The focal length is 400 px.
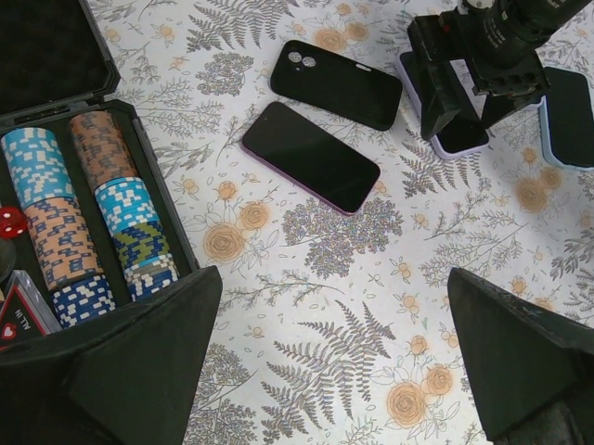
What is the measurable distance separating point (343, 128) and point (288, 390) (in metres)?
0.29

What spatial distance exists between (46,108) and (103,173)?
9.1 centimetres

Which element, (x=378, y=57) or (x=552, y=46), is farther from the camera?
(x=552, y=46)

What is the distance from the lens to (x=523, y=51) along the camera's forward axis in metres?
0.34

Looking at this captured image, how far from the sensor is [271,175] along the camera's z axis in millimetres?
433

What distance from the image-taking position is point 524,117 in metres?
0.50

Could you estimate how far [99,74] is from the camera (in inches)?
15.05

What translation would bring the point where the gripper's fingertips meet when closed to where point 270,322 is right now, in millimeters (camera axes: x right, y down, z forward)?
(-37, 75, 237)

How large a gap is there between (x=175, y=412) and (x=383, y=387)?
30.5cm

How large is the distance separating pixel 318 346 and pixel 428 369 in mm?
113

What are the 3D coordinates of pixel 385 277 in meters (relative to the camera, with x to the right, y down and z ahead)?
(0.093, 0.058, 0.411)

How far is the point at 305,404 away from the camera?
36.5 centimetres

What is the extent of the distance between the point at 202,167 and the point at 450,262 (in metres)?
0.28

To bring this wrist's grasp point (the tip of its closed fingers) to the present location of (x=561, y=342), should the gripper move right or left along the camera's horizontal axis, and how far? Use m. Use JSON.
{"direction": "right", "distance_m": 0.040}

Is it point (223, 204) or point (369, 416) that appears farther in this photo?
point (223, 204)

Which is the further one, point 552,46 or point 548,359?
point 552,46

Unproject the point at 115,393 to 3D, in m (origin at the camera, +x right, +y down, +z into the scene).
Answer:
(-0.037, 0.035, 0.085)

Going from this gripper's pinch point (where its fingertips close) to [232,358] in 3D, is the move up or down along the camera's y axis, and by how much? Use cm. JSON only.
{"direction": "down", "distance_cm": 10.5}

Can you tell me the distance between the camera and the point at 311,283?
0.40 m

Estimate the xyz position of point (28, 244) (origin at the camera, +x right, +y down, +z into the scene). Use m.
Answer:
(-0.208, 0.017, 0.329)

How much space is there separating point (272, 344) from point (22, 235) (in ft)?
0.73

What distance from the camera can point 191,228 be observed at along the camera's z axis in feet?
1.33

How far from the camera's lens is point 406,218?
43.4 cm

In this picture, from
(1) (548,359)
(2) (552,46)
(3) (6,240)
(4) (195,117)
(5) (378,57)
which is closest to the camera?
(1) (548,359)

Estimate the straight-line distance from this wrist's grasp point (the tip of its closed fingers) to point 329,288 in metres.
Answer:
0.26

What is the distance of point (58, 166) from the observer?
0.35 m

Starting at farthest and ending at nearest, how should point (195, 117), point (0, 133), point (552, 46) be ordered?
point (552, 46)
point (195, 117)
point (0, 133)
